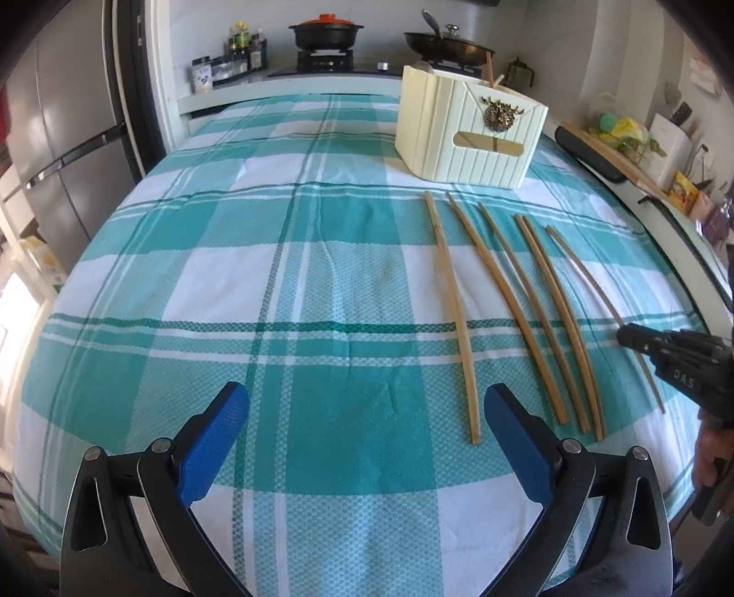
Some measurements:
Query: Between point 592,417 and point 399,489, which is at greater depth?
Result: point 592,417
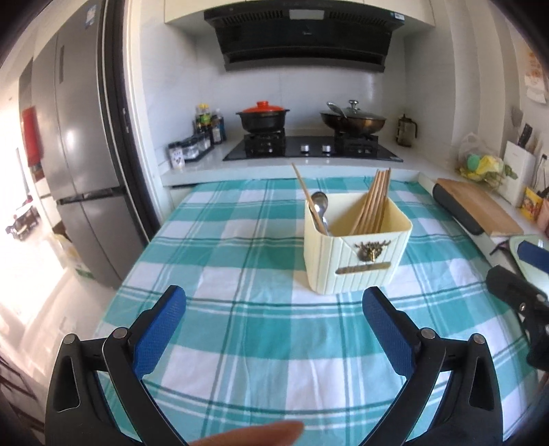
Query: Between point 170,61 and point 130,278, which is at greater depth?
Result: point 170,61
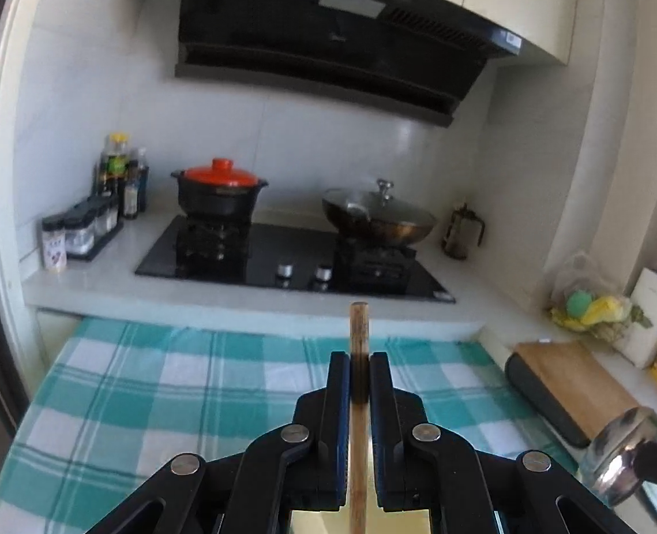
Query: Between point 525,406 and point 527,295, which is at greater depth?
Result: point 527,295
